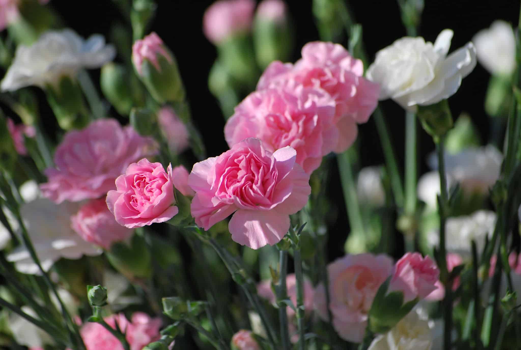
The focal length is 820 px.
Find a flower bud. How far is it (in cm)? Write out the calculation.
Location: (158, 69)
Edges: (142, 39), (174, 101)
Size in the image = √((174 - 142)² + (101 - 39)²) = 70 px
True size ≈ 3.2 cm
Depth = focal length · true size / size in the image = 820 · 3.2 / 70 = 37.5 cm
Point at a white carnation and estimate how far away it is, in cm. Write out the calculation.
Location: (421, 70)
Edges: (367, 78), (474, 59)
Size in the image = √((474 - 367)² + (78 - 59)²) = 109 px
True size ≈ 4.7 cm
Depth = focal length · true size / size in the image = 820 · 4.7 / 109 = 35.4 cm
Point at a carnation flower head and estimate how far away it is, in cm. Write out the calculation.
Location: (249, 192)
Edges: (195, 193), (310, 190)
Size in the image = √((310 - 195)² + (193 - 190)²) = 115 px
True size ≈ 4.1 cm
Depth = focal length · true size / size in the image = 820 · 4.1 / 115 = 29.2 cm
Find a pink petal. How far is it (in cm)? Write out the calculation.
Location: (258, 227)
Edges: (229, 228), (289, 226)
Size in the image = √((289 - 229)² + (228 - 226)²) = 60 px
True size ≈ 2.2 cm
Depth = focal length · true size / size in the image = 820 · 2.2 / 60 = 30.1 cm
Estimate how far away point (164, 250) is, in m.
0.428
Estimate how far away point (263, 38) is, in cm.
52.2
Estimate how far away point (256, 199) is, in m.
0.296
